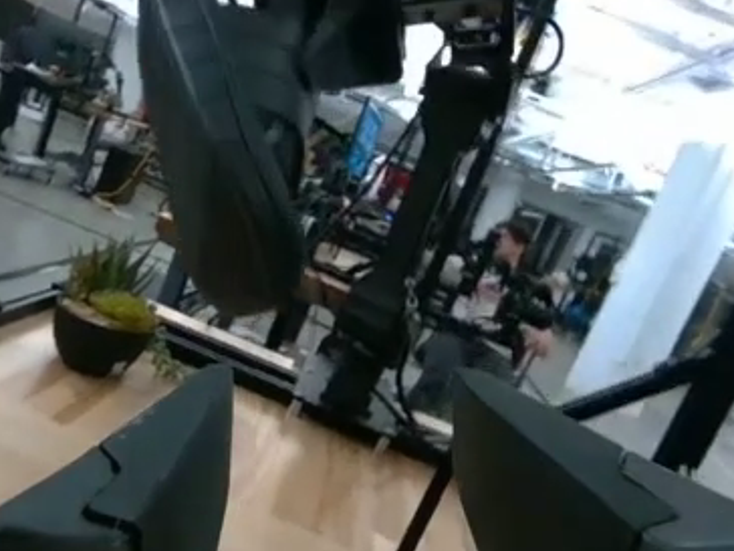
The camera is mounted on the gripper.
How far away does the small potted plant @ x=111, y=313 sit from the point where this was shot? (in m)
Close to 0.615 m.
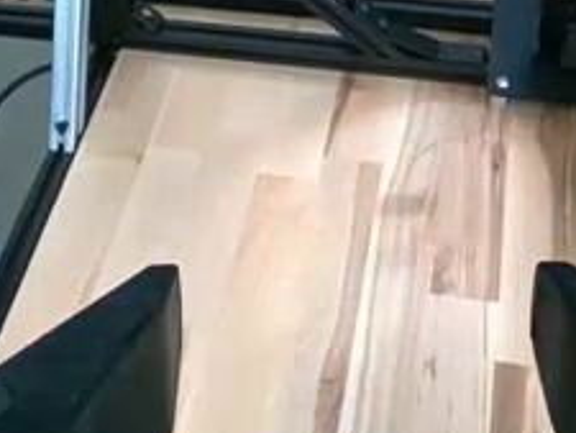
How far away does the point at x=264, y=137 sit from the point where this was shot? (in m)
Close to 0.620 m.
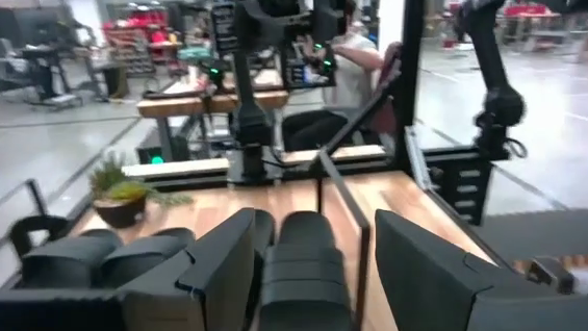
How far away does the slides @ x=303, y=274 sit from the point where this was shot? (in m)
Close to 0.360 m.
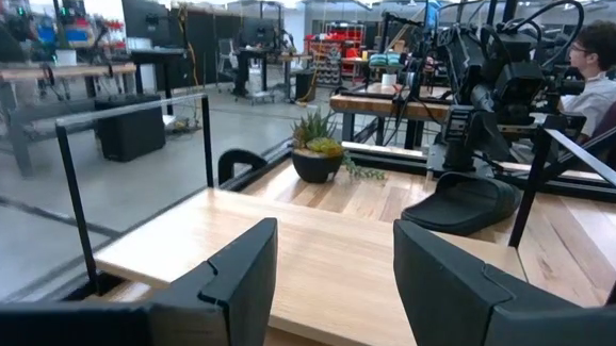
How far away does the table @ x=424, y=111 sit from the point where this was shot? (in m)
Close to 1.710 m.
